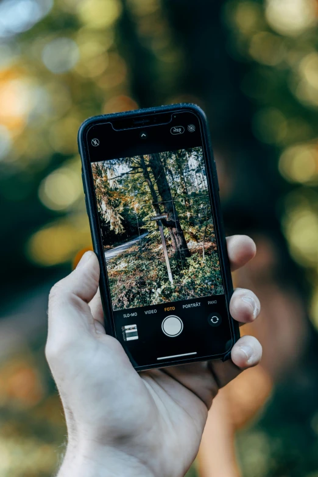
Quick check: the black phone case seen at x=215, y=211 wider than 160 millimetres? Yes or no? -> no
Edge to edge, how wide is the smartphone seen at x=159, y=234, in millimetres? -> approximately 74 millimetres
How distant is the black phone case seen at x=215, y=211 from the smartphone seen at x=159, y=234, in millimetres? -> approximately 36 millimetres
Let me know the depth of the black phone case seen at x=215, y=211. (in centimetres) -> approximately 32.7 centimetres
